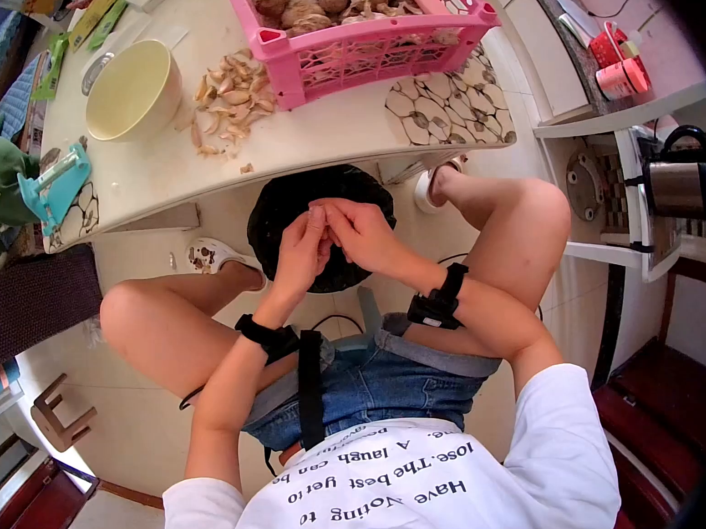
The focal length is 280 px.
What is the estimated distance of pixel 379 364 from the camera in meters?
0.417

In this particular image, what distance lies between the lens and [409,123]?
0.264m

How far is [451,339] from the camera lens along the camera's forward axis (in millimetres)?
364

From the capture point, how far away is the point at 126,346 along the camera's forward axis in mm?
248

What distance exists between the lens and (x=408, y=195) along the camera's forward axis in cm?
74.1

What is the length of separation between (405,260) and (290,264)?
128 mm

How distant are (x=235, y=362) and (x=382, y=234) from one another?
221mm

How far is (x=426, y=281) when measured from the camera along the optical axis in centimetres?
30.8

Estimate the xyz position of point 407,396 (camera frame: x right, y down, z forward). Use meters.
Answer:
(0.077, 0.176, 0.342)

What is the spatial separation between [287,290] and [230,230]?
1.769 feet

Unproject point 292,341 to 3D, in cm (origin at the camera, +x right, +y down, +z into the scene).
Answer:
(-8.1, 10.4, 36.2)

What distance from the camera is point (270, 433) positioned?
1.116 ft

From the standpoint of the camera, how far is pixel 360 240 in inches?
11.91

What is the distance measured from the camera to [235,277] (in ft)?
1.921

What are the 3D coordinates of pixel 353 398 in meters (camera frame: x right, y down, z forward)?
(0.003, 0.176, 0.340)

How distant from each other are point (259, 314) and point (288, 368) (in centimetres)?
12.1
